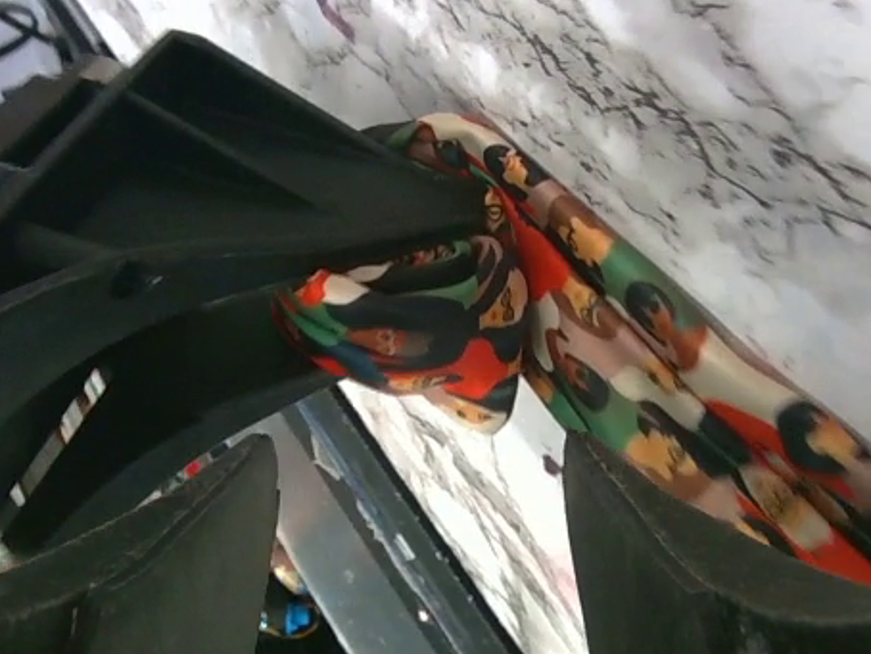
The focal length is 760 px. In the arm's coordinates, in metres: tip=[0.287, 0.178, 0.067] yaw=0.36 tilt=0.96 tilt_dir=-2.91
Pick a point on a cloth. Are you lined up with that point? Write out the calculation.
Cloth: pixel (549, 302)
Going straight down, the gripper lands at: (587, 354)
Gap right in the image ≈ -0.014 m
Gap up in the image ≈ 0.006 m
Image right, in the arm's axes = (cos(yaw), sin(yaw)) = (cos(0.36), sin(0.36)) = (0.936, 0.352)
Image up, in the arm's axes = (-sin(yaw), cos(yaw)) = (-0.352, 0.936)
Move = gap right * image right + gap up * image up = -0.014 * (0.936, 0.352) + 0.006 * (-0.352, 0.936) = (-0.015, 0.001) m
Target = tip + move = (0.287, 0.178) + (-0.015, 0.001) = (0.272, 0.179) m
Length of the move = sqrt((-0.015)^2 + 0.001^2) = 0.015 m
Lined up (within 0.02 m)? 0.015 < 0.02, so yes
